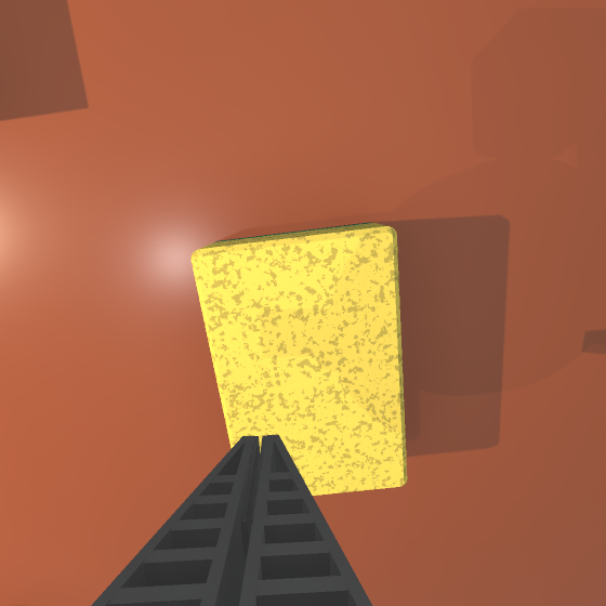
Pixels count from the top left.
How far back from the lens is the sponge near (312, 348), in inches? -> 5.0 in.
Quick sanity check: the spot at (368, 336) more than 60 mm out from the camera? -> Yep.
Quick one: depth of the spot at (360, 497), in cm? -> 18.6 cm.
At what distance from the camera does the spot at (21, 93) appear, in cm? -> 13.0 cm.
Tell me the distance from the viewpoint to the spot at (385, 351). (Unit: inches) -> 5.0 in.
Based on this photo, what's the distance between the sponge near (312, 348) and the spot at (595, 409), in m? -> 0.156 m.
